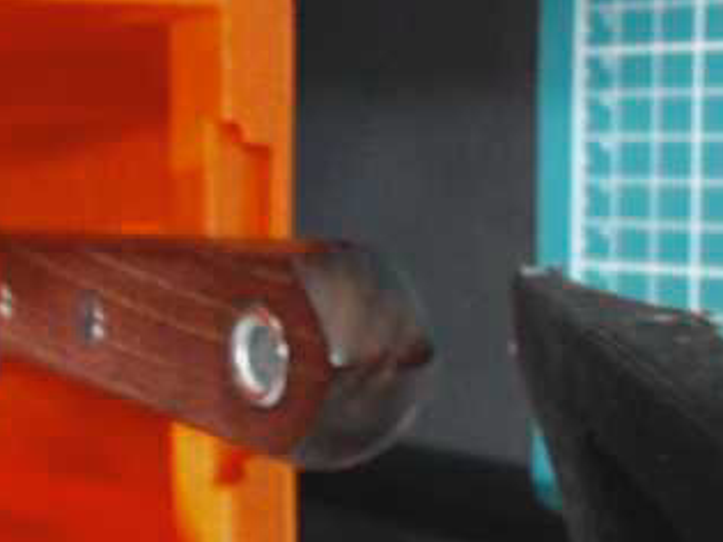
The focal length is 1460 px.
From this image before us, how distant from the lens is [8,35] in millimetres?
242

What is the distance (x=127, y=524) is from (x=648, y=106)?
16.2cm

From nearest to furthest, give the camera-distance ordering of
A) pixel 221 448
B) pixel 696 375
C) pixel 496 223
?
1. pixel 696 375
2. pixel 221 448
3. pixel 496 223

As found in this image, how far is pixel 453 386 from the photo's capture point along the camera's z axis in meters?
0.368

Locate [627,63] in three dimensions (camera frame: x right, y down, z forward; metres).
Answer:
(0.061, -0.048, 0.338)

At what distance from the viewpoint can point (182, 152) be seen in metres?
0.220

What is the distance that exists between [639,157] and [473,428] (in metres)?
0.079

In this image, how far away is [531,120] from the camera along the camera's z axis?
1.162 feet

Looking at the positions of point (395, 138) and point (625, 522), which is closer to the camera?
point (625, 522)

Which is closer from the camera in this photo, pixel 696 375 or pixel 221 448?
pixel 696 375

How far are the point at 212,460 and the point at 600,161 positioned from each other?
0.521 feet

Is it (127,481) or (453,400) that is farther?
(453,400)

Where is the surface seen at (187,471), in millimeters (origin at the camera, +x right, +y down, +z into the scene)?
(-26, 30, 220)

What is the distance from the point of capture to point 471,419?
0.365 m

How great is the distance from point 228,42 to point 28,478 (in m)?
0.095

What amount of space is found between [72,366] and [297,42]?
0.205 meters

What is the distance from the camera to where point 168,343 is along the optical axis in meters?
0.187

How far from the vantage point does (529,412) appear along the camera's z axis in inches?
13.96

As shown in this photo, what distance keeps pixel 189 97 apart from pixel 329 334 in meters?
0.068

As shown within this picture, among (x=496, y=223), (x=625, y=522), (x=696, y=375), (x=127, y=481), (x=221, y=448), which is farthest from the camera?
(x=496, y=223)

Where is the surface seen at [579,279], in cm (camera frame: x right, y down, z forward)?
(5.1, 0.2, 34.6)

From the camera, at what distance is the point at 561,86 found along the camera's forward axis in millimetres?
349

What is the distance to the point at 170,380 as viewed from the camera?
0.188 metres
